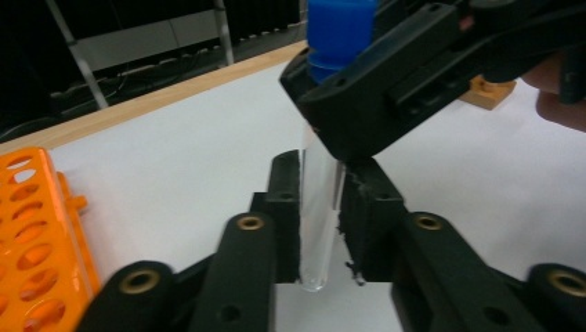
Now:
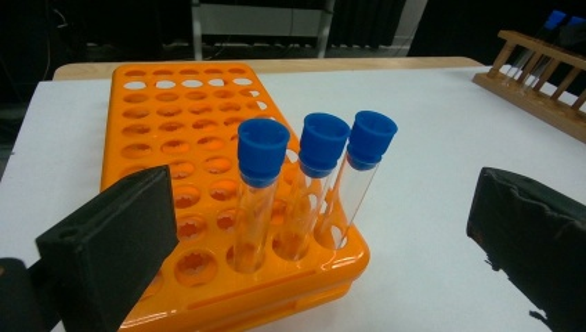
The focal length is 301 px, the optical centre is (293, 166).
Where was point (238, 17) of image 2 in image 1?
[126, 42]
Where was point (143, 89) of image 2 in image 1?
out of view
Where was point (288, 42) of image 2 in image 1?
[193, 50]
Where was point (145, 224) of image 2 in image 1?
on the gripper
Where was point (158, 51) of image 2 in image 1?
[50, 105]
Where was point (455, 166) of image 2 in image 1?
hidden
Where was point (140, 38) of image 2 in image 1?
[22, 97]
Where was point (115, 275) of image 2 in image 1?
on the gripper
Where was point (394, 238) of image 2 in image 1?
hidden
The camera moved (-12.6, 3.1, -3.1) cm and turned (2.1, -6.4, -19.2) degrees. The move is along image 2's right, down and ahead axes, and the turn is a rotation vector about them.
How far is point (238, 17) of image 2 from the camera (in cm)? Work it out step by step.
Same point in image 1: (126, 42)
Lens distortion: small
With the camera's turn undone = (126, 42) rotated by (-2.1, 6.4, 19.2) degrees = (213, 20)
Disparity in x = 213 - 238 = -25 px
Pixels from centre = 213 - 293 = -80 px
Depth = (focal length * move right - pixels from centre * move ahead) / disparity = (301 * (-12.6) - (-80) * (-3.1)) / (-25) = (-3792.6 - 248) / (-25) = -4040.6 / (-25) = 161.6 cm
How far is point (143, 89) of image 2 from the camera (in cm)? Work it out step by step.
Same point in image 1: out of view, so can't triangulate
Estimated depth ≈ 24.5 cm
